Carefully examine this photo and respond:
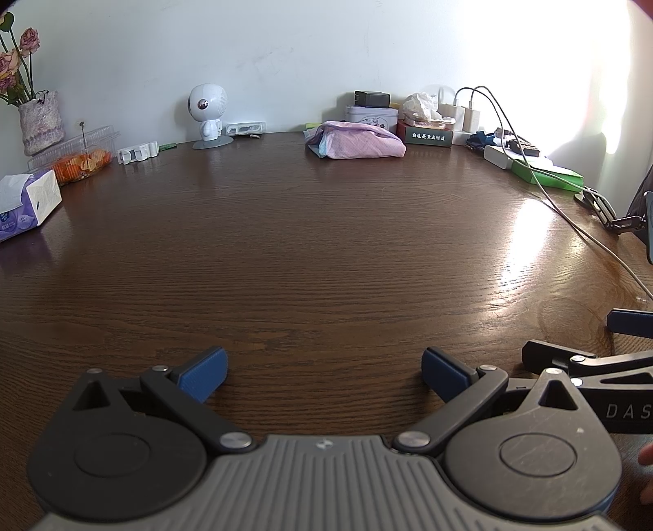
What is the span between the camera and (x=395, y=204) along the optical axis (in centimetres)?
31.9

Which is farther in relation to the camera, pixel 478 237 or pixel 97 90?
pixel 97 90

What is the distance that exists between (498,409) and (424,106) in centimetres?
59.8

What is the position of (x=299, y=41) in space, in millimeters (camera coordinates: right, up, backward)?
(-57, 496, -508)

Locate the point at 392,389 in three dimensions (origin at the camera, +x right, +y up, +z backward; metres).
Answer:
(0.034, -0.058, -0.147)

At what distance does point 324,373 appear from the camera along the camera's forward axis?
0.155 meters

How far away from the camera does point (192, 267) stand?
0.228m

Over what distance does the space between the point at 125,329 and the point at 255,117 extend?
58.5 centimetres

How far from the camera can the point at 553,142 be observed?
63.6cm

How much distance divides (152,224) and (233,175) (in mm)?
146

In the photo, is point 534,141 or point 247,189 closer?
point 247,189

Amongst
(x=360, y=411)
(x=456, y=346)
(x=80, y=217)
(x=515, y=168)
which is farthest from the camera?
(x=515, y=168)

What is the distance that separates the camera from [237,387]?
14.7 centimetres

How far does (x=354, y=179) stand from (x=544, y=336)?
0.940ft

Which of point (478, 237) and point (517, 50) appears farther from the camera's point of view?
point (517, 50)

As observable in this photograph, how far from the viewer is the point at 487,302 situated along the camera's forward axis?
0.643 ft

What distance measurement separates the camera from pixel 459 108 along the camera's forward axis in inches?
21.62

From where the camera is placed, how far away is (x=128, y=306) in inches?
7.55

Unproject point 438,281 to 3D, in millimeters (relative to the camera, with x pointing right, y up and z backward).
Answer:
(82, -4, -215)

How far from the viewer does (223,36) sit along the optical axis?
1.577 feet

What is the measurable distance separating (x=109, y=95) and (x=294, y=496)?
85.6cm

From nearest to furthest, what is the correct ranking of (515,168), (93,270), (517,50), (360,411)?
(360,411)
(93,270)
(515,168)
(517,50)

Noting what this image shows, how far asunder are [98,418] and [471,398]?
10.2cm
